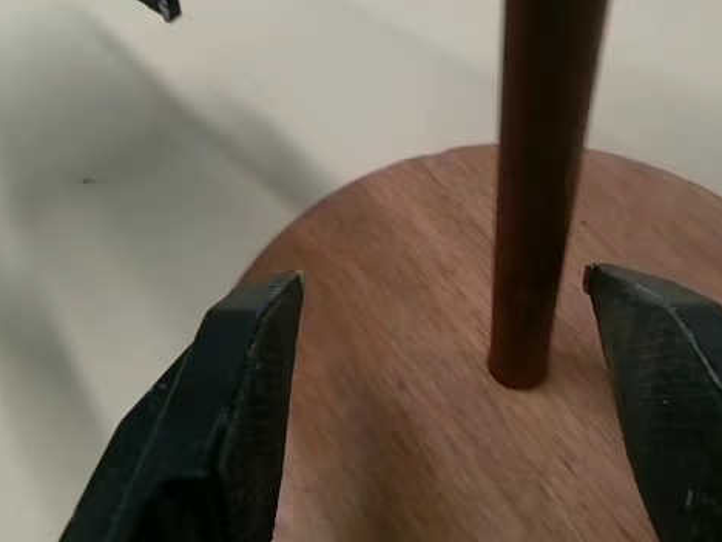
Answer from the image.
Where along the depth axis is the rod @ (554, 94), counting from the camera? 2.8 in
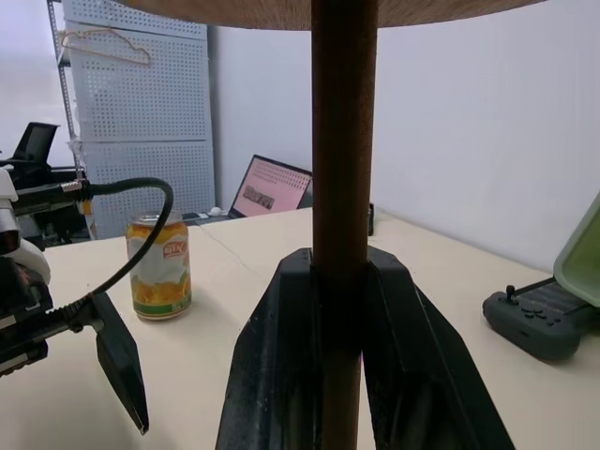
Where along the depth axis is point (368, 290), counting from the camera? 3.1 in
